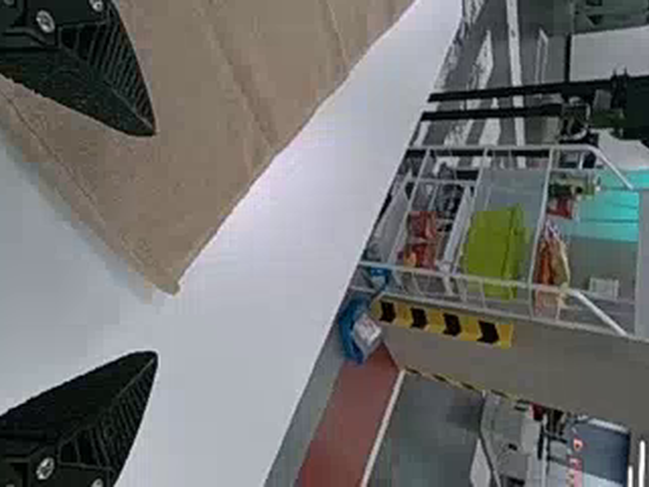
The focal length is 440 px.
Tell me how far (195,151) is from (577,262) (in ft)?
7.958

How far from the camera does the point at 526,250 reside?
1789mm

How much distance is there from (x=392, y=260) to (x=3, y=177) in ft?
5.535

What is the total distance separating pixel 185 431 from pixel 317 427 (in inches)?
78.00

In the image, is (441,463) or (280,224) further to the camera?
(441,463)

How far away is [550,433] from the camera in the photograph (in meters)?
9.722

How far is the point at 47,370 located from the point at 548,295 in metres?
1.686

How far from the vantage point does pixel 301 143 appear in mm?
508

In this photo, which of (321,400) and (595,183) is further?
(321,400)

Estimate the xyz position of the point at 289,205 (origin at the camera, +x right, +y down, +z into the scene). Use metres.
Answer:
(-0.040, -0.042, 0.498)

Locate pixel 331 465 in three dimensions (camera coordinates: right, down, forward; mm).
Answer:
(38, 1213, 2398)

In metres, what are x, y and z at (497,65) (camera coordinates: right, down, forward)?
(1.865, -1.913, 4.692)

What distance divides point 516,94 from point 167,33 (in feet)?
7.230

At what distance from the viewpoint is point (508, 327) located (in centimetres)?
217.9

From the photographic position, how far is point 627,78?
192.6cm

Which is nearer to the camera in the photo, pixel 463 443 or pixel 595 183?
pixel 595 183

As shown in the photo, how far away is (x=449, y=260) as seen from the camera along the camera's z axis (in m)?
2.214

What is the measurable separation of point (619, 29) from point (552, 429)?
9.144 m

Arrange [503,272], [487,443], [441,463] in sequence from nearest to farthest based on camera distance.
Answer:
[503,272] → [441,463] → [487,443]

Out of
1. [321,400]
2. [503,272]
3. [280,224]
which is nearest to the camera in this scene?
[280,224]

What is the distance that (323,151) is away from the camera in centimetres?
54.8

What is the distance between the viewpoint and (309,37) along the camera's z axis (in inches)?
19.62

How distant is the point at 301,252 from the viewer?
52.7 cm
